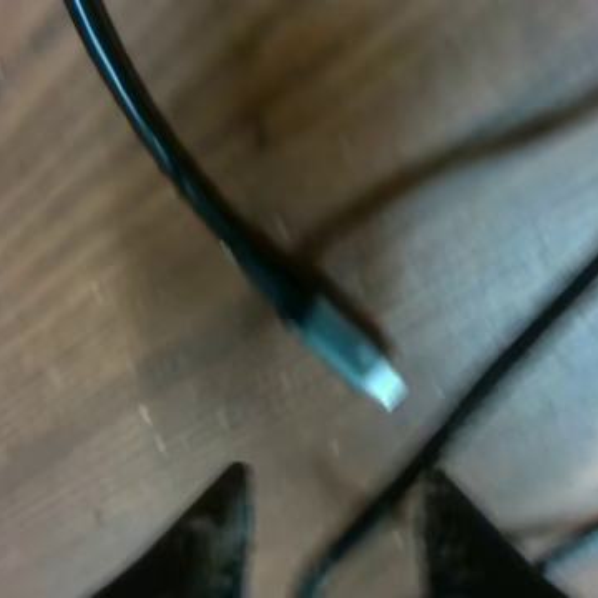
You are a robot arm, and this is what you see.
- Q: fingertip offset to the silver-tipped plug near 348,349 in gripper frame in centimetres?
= 0 right; 1 up; 3 forward
